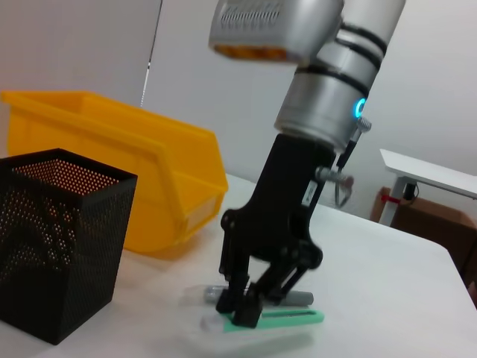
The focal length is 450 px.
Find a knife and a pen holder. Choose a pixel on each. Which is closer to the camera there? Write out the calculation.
Knife: at (292, 318), depth ≈ 38.5 cm
Pen holder: at (60, 239), depth ≈ 28.7 cm
Depths: 28.7 < 38.5
Answer: pen holder
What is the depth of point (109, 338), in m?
0.326
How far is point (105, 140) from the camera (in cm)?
42.7
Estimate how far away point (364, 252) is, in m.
0.624
